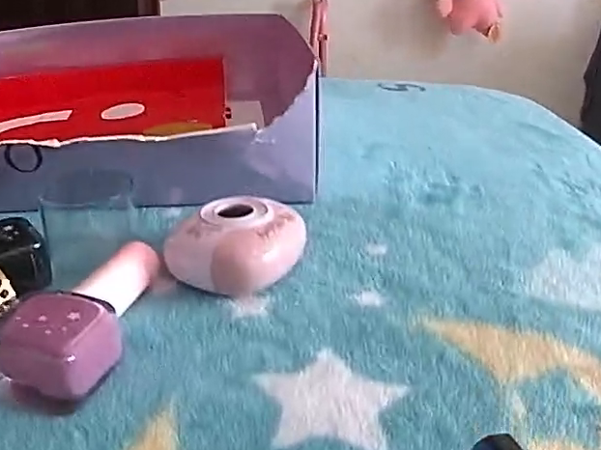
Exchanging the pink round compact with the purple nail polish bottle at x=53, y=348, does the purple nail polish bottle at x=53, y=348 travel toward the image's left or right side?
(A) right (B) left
(A)
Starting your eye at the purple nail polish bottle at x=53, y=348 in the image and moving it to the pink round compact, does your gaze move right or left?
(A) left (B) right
(B)
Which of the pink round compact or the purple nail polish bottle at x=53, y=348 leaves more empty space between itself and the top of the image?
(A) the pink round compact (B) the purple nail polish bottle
(B)
